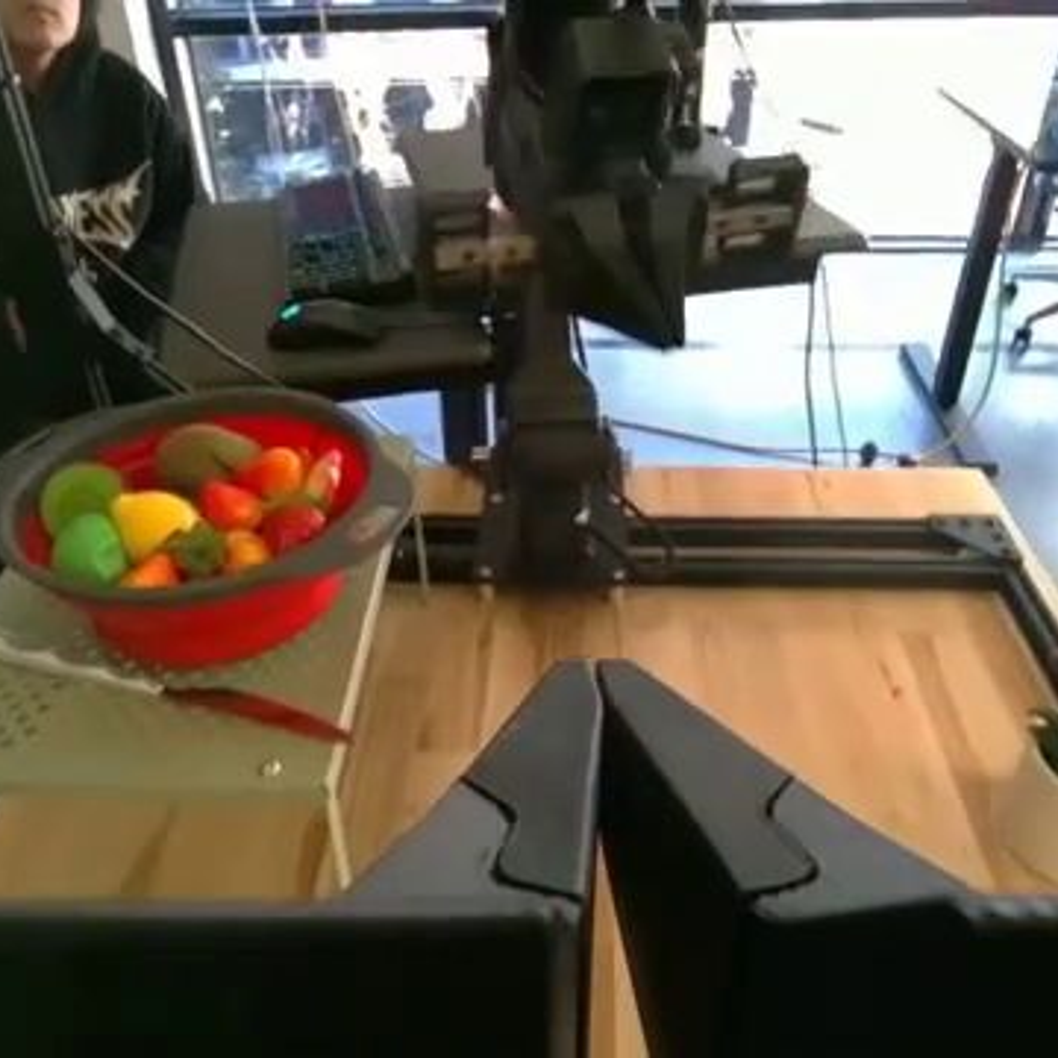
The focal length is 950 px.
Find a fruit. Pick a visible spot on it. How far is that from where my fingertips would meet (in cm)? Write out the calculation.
Where the fingertips would meet: at (606, 693), depth ~ 10.9 cm
Fruit: at (80, 489), depth ~ 49.6 cm
Ahead = object depth - fingertip depth = 49.6 - 10.9 = 38.7 cm
Right of the fingertips ~ -23.8 cm
Down from the fingertips ~ -4.1 cm
Straight-line distance = sqrt(ahead**2 + right**2 + down**2) = sqrt(38.7**2 + (-23.8)**2 + (-4.1)**2) = 45.6 cm
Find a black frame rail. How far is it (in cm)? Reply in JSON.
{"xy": [950, 553], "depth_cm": 79.3}
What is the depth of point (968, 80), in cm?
261.2
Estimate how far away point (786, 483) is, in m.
0.907
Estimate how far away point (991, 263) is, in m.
2.515
